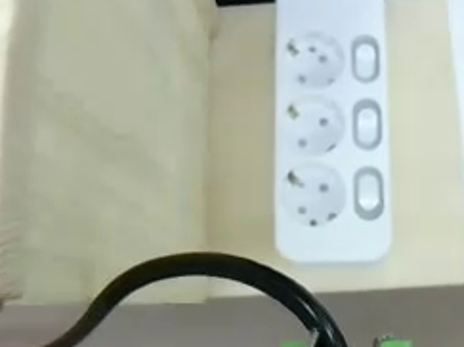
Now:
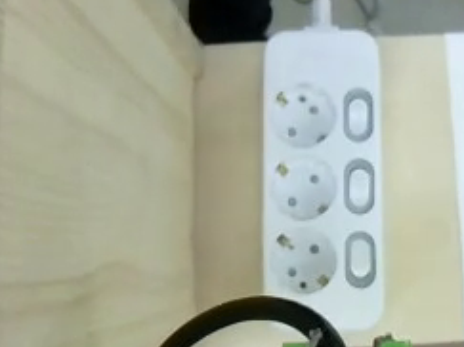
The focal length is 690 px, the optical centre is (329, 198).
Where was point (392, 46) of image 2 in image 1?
[397, 6]
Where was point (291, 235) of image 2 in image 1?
[300, 173]
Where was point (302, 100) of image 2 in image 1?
[312, 50]
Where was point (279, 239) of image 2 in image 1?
[290, 177]
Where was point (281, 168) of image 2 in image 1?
[292, 111]
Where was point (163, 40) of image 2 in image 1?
out of view
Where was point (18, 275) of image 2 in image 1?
[55, 80]
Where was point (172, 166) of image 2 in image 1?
[190, 99]
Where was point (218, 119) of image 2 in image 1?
[233, 72]
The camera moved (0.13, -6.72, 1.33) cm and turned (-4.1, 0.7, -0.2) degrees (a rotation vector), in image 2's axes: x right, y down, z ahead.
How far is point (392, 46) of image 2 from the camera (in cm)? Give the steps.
In image 1: (397, 6)
Lens distortion: too large to triangulate
Depth ≈ 43.7 cm
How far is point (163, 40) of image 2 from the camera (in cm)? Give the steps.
In image 1: out of view, so can't triangulate
Depth ≈ 34.6 cm
